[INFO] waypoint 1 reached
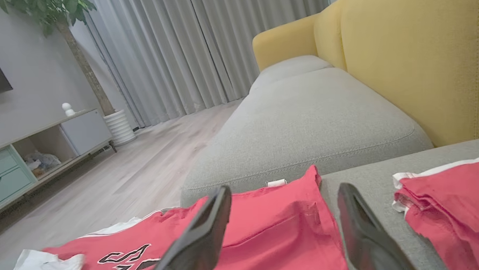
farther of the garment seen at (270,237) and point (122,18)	point (122,18)
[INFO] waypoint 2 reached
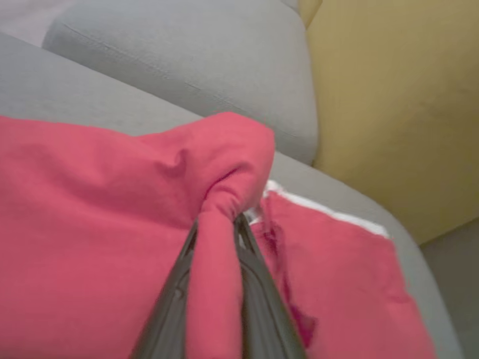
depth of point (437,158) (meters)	0.42
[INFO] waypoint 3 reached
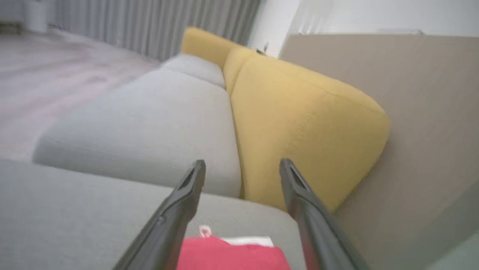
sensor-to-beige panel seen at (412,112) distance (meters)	0.49
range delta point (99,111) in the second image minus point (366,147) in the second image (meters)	-0.21
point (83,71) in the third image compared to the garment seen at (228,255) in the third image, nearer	garment seen at (228,255) in the third image
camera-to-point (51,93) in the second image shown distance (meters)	0.23
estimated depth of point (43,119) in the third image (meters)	0.94
